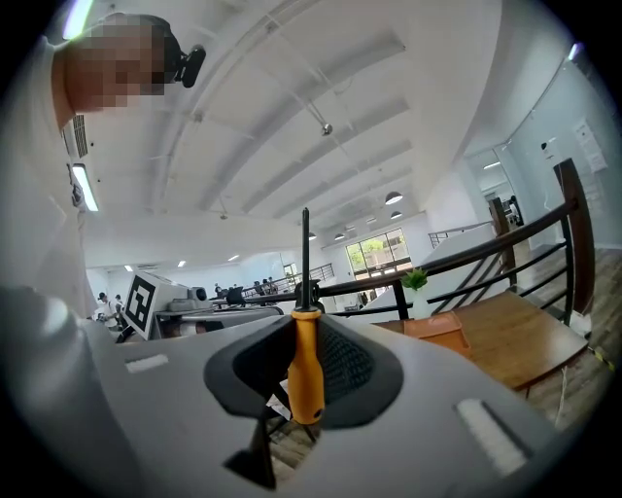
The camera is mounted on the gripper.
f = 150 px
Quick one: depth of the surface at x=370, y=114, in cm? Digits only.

241.1

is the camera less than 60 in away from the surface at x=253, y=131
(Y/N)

N.

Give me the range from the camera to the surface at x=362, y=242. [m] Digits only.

7.137

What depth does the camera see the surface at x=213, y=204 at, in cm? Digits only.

372.0

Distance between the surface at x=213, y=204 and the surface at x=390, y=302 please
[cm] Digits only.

480.3

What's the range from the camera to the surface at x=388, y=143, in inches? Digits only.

133.1

